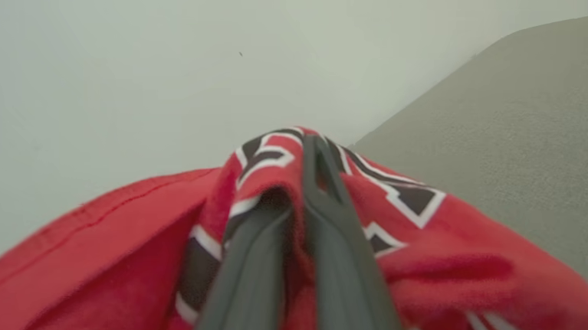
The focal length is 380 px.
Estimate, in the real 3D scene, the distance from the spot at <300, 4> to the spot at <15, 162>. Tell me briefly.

Best guess: 51.5cm.

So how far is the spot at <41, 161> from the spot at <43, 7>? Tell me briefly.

approx 20.9cm

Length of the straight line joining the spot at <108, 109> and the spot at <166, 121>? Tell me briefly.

Close to 8.8cm.

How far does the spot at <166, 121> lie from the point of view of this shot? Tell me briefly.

The camera is 59.2cm from the spot at <166, 121>.

